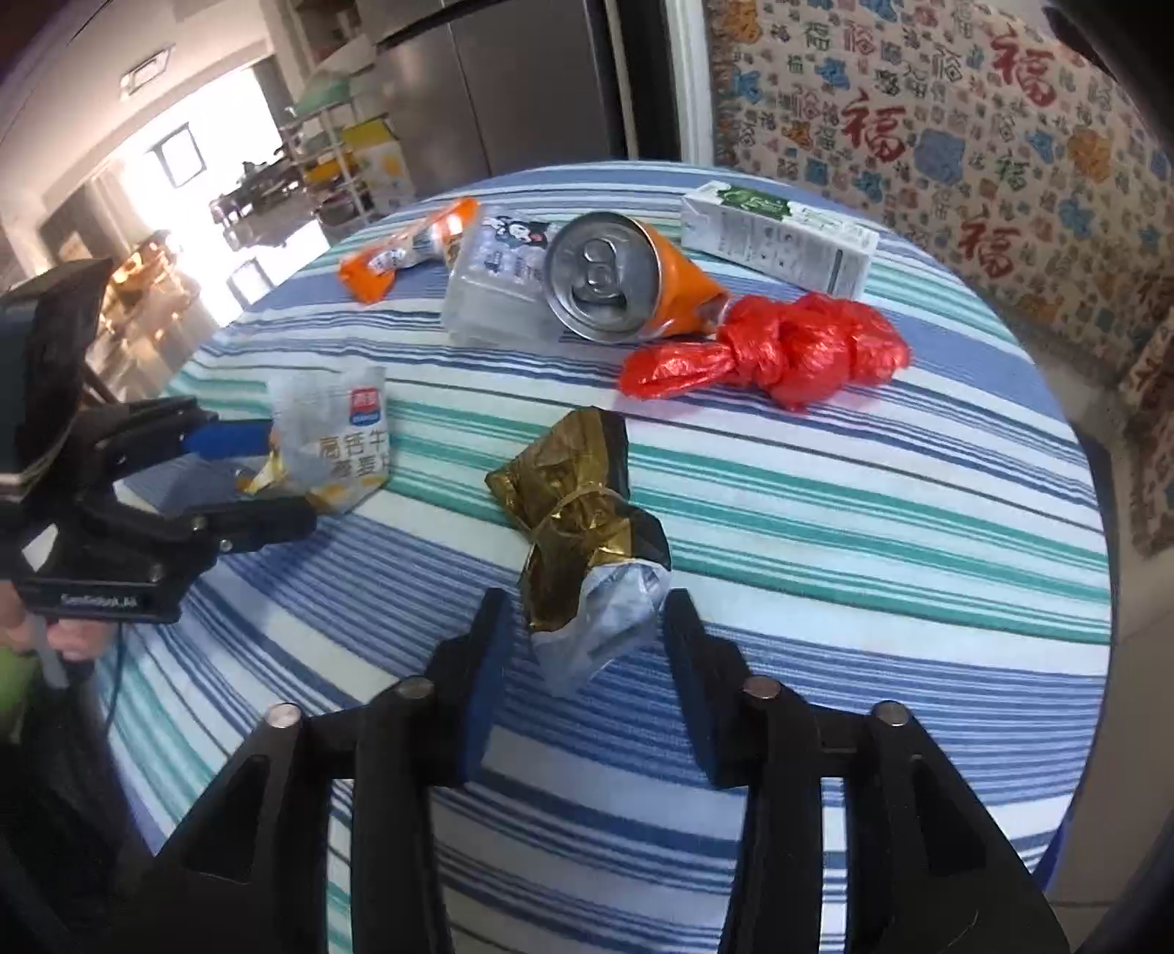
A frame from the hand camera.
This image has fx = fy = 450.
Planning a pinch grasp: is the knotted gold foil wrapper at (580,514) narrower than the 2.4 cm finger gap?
Nope
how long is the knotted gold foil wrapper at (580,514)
6.7 cm
